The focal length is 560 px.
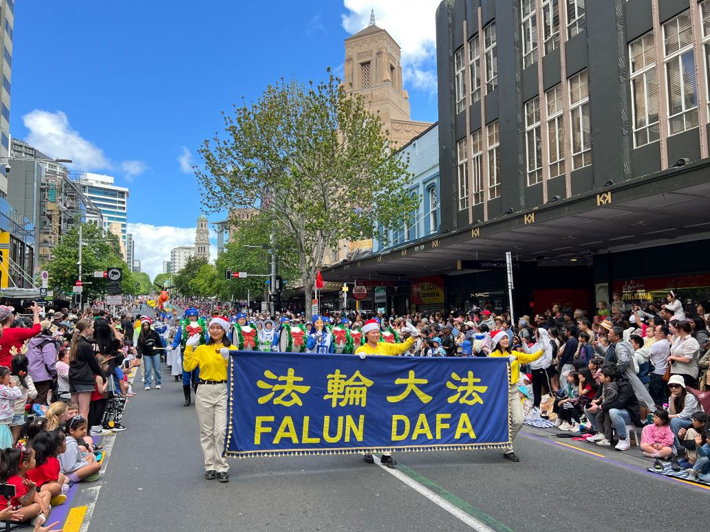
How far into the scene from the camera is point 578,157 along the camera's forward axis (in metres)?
18.4

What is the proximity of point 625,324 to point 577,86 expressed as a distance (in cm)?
958

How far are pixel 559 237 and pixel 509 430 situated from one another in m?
11.6

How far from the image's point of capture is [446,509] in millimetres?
5398

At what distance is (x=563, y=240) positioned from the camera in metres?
18.4

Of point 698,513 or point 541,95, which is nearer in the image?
point 698,513

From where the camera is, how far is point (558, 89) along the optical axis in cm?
1950

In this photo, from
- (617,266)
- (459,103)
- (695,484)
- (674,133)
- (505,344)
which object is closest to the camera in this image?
(695,484)

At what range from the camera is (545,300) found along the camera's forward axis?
25.5 m

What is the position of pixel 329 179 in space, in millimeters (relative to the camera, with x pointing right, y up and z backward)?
(-1186, 4112, -26547)

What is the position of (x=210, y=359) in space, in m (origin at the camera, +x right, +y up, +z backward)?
(-1.68, -1.09, -6.55)

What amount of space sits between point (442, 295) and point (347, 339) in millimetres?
18136

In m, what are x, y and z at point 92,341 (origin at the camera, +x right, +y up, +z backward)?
(-4.33, -1.24, -9.27)

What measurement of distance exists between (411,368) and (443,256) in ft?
54.3

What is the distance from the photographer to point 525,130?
21344 mm

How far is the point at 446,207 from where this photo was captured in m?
26.7

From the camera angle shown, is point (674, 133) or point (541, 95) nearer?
point (674, 133)

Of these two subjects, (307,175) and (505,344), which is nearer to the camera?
(505,344)

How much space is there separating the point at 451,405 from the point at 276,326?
8.79 meters

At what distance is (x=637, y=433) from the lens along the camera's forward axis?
8.99 m

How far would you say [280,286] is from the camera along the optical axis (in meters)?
33.0

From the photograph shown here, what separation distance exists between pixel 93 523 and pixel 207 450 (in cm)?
150

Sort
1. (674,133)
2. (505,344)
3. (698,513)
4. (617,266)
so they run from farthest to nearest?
(617,266)
(674,133)
(505,344)
(698,513)
